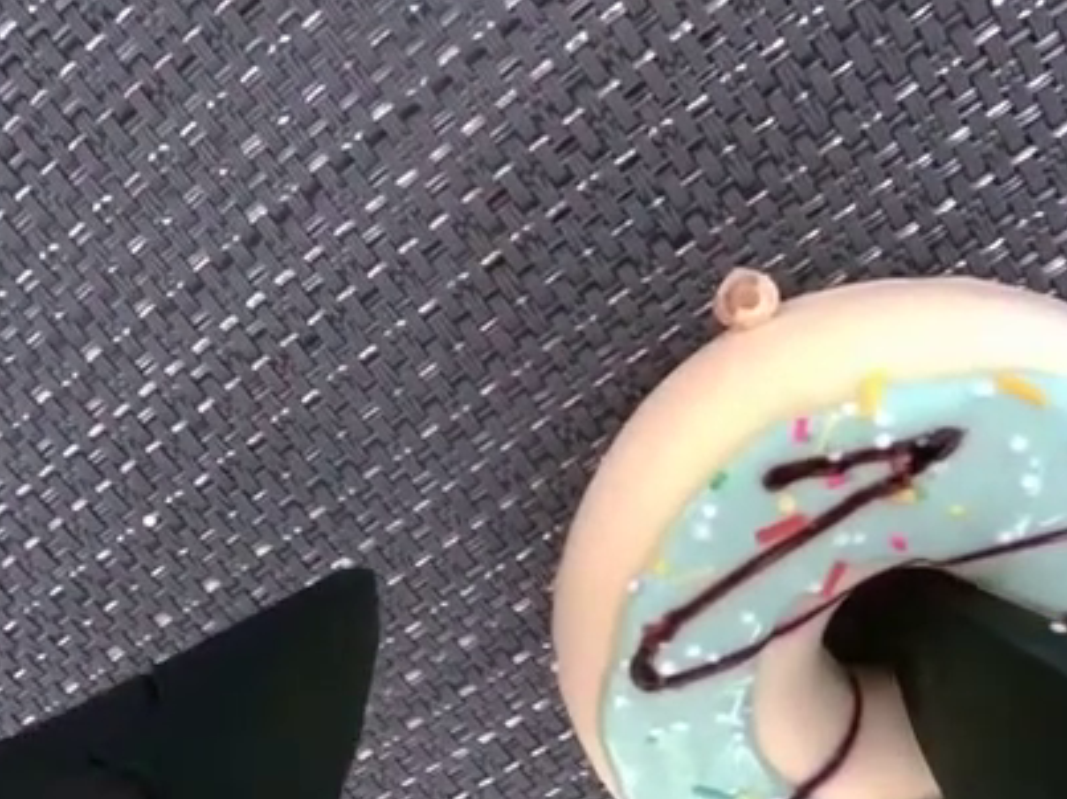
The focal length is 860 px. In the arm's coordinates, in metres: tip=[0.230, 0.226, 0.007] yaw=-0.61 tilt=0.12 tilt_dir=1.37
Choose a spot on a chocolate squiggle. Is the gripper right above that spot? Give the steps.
Chocolate squiggle: pixel (935, 453)
Where the gripper would land: (639, 609)
Error right in the image ≈ 0.029 m
Error up in the image ≈ 0.025 m
Image right, in the arm's axes = (cos(yaw), sin(yaw)) = (cos(-0.61), sin(-0.61)) = (0.820, -0.573)
Image up, in the arm's axes = (-sin(yaw), cos(yaw)) = (0.573, 0.820)
Move = error right · image right + error up · image up = 0.029 · (0.820, -0.573) + 0.025 · (0.573, 0.820) = (0.038, 0.004) m
Goal = tip + move = (0.230, 0.226) + (0.038, 0.004) = (0.268, 0.230) m
Distance to move = √(0.038² + 0.004²) = 0.038 m
Lined up (within 0.02 m)? 0.038 ≥ 0.02, so no
